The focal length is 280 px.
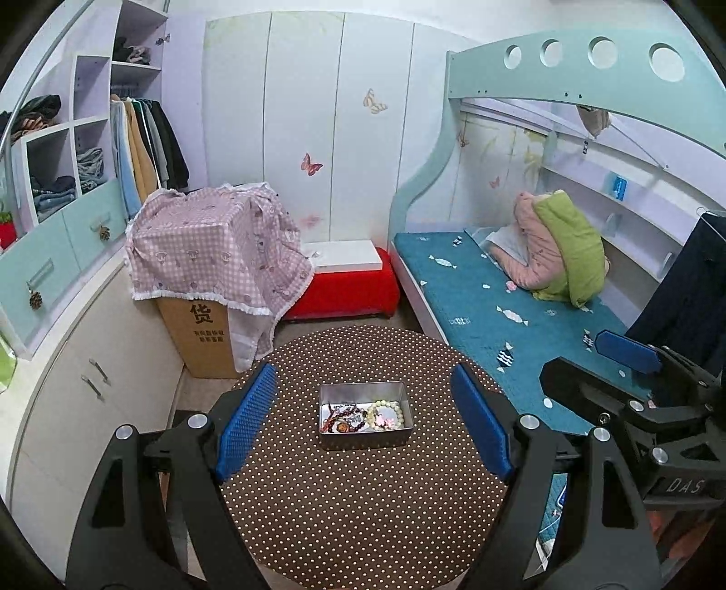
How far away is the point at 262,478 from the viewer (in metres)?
0.347

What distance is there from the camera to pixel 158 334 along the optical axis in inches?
38.95

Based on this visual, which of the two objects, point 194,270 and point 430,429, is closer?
point 430,429

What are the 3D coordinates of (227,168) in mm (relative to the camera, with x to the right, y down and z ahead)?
(-773, -709, 1337)

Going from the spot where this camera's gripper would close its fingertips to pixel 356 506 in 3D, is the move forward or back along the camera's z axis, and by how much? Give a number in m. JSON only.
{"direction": "forward", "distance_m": 0.193}

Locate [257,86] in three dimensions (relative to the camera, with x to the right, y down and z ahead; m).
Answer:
(-0.562, -1.103, 1.105)

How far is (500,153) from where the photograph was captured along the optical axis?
154.7 cm

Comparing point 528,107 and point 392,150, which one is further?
point 392,150

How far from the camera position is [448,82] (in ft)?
4.028

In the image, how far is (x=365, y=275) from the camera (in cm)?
152.4

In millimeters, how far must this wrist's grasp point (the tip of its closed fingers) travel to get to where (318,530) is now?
348

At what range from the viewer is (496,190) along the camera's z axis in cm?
170.6

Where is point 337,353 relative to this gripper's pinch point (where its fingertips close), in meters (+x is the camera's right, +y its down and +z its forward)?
(-0.054, 0.095, 0.452)

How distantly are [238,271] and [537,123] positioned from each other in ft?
6.757

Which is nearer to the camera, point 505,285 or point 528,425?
point 528,425

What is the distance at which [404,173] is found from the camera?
1566mm

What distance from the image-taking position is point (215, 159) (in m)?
1.288

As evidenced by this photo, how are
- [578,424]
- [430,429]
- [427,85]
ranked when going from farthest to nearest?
1. [427,85]
2. [578,424]
3. [430,429]

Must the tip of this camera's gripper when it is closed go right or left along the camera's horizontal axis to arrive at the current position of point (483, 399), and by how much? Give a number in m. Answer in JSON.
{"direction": "right", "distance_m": 0.047}

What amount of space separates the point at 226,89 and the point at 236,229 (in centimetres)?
91.7

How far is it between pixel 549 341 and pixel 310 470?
1.105 m

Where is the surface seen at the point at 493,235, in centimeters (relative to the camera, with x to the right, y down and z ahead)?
(78.7, -34.4, 152.8)

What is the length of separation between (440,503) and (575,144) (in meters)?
2.143

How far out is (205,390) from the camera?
120.7 centimetres

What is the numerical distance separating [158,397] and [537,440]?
4.451 ft

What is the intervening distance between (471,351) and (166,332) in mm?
1324

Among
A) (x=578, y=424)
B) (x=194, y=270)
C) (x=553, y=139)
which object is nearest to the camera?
(x=578, y=424)
